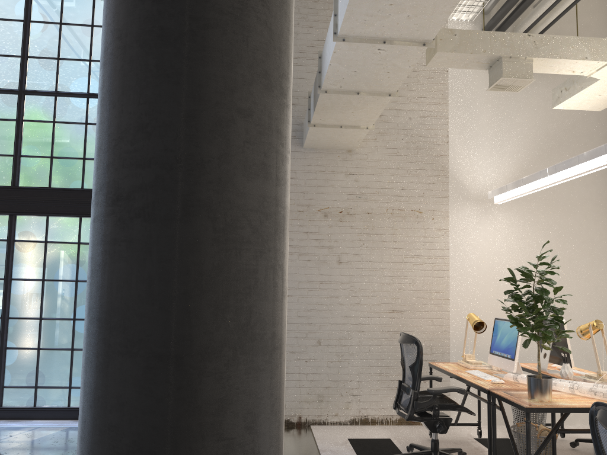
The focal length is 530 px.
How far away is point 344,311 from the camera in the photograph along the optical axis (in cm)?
572

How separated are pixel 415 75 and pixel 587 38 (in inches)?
97.2

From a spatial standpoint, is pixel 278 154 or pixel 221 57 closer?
pixel 221 57

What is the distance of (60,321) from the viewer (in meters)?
5.78

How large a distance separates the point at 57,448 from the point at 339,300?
3026 millimetres

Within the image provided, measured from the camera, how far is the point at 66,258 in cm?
585

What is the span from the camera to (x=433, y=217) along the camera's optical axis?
5902mm

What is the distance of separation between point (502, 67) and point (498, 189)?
1.96 meters

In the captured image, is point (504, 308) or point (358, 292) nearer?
point (504, 308)

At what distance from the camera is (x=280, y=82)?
137 cm

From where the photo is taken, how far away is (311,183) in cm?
583

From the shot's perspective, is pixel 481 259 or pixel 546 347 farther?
pixel 481 259

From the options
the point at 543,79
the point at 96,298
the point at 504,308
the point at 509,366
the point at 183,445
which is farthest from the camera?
the point at 543,79

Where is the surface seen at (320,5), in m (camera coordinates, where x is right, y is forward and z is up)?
(0.19, 6.03, 2.64)

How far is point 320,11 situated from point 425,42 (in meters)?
3.12

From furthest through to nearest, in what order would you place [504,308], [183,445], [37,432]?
[37,432]
[504,308]
[183,445]

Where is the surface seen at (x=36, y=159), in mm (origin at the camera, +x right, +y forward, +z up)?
(-3008, 5920, 856)

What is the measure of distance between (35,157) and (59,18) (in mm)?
1667

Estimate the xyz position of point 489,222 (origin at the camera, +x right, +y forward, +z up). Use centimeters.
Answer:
(211, 595, 15)

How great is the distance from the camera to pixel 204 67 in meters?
1.23

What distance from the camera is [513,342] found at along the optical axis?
4288 millimetres

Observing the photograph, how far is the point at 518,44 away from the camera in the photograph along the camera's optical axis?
3.68 m

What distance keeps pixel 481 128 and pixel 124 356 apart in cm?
566
